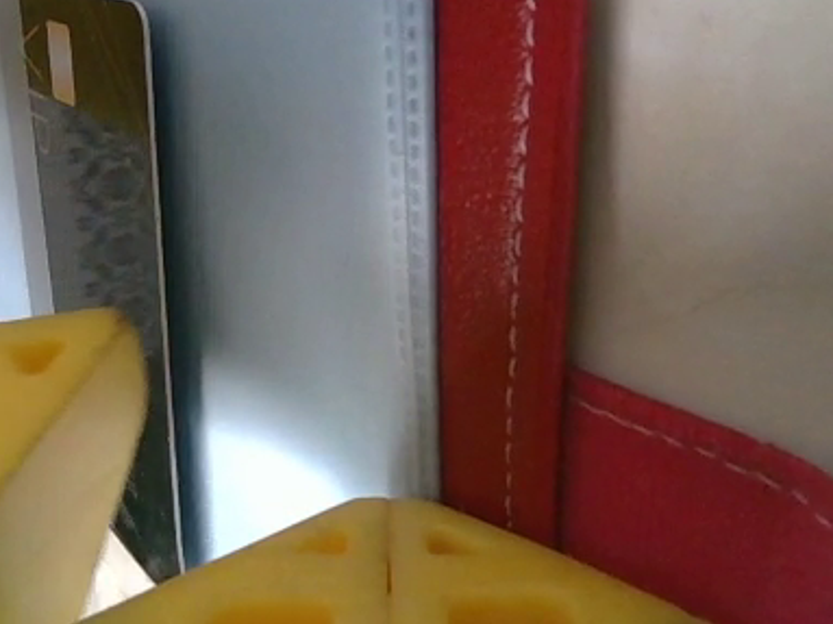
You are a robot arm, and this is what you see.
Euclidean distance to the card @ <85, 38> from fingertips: 7cm.
